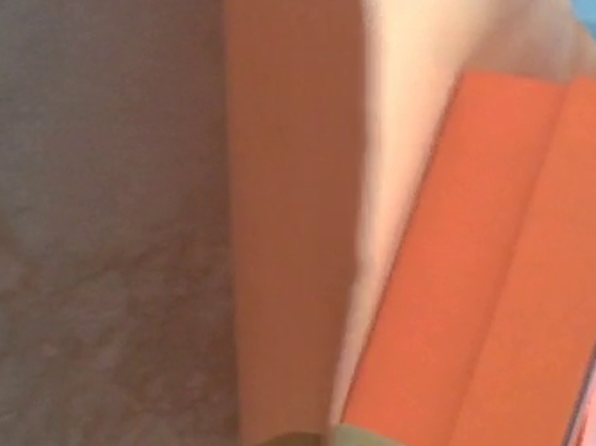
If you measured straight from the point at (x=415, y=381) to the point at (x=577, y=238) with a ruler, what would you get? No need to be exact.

7 cm

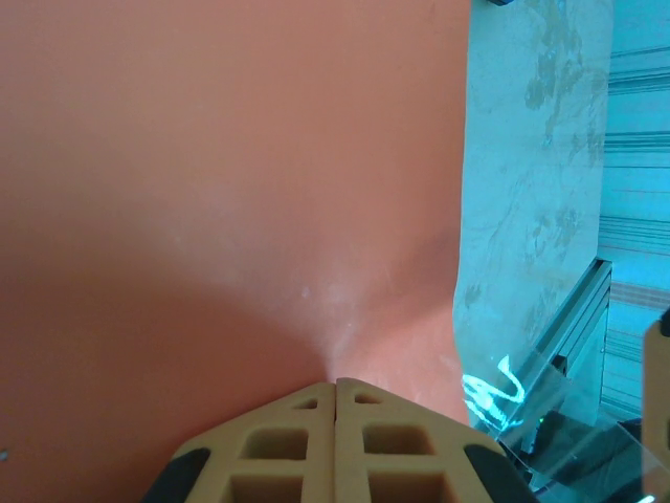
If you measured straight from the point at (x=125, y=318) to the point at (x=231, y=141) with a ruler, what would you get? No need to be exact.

3 cm

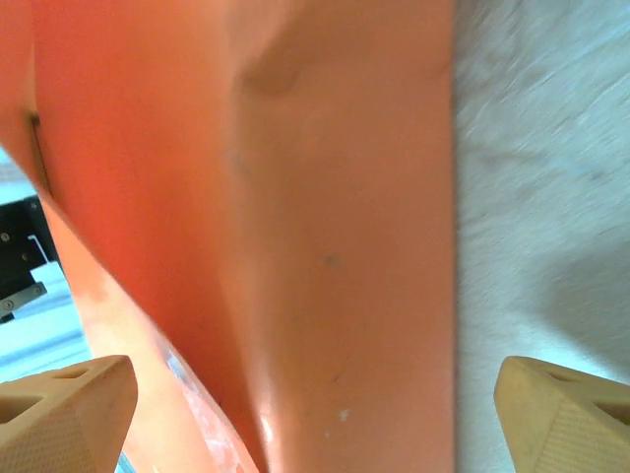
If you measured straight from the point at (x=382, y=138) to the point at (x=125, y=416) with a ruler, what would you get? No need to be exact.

10 cm

